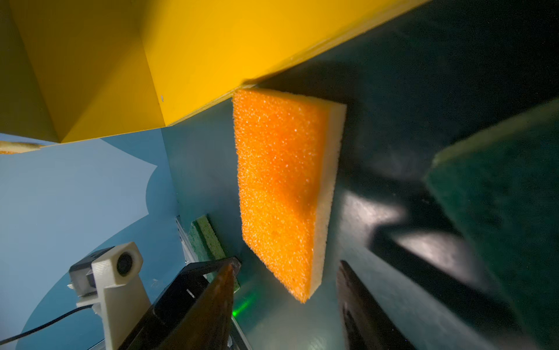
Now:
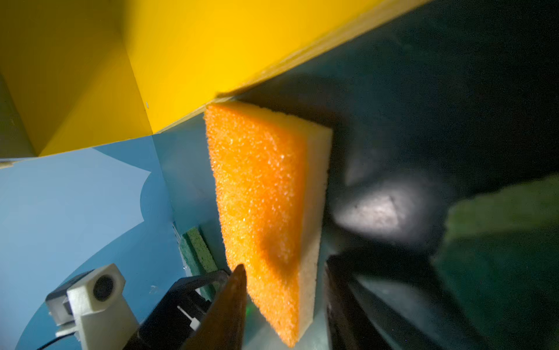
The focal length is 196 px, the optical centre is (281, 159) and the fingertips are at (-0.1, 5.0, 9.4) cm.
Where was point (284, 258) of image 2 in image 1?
[302, 215]
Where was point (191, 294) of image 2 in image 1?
[200, 279]
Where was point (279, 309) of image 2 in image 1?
[294, 265]
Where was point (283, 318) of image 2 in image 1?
[298, 274]
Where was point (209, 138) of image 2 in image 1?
[236, 119]
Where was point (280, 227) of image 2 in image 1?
[301, 185]
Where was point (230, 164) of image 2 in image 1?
[255, 139]
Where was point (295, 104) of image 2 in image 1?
[313, 88]
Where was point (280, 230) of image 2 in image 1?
[301, 189]
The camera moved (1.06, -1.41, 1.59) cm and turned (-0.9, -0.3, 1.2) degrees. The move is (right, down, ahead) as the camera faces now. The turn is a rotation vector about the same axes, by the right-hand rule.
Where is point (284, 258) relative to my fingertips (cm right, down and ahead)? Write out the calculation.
Same point in image 1: (302, 215)
Lens distortion: small
With the camera's turn undone = (302, 215) rotated by (0.9, 0.3, -1.2) degrees = (304, 211)
Parallax in y = 211 - 258 = -47 px
Pixels from centre = 211 - 159 = 52 px
Depth = (focal length × move down - pixels from centre × move ahead) / parallax = (196 × (-1.41) - 52 × 1.59) / (-47) = (-276.36 - 82.68) / (-47) = -359.04 / (-47) = 7.6 cm
Right of the camera ≈ 0.1 cm
Down from the camera ≈ 3.6 cm
From the fingertips = (right, down, depth) - fingertips = (0.1, 3.6, 7.6) - (-0.1, 5.0, 9.4) = (0.2, -1.4, -1.8) cm
If I closed now, would that point be between the fingertips? no
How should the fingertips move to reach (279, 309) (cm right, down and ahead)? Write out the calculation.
Same point in image 1: (294, 265)
Lens distortion: small
With the camera's turn undone = (294, 265) rotated by (0.9, 0.3, -1.2) degrees = (297, 261)
Parallax in y = 261 - 309 = -48 px
Pixels from centre = 261 - 159 = 102 px
Depth = (focal length × move down - pixels from centre × move ahead) / parallax = (196 × (-1.41) - 102 × 1.59) / (-48) = (-276.36 - 162.18) / (-48) = -438.54 / (-48) = 9.1 cm
Right of the camera ≈ -0.1 cm
Down from the camera ≈ 6.5 cm
From the fingertips = (right, down, depth) - fingertips = (-0.1, 6.5, 9.1) - (-0.1, 5.0, 9.4) = (0.0, 1.5, -0.3) cm
If I closed now, would that point be between the fingertips? maybe
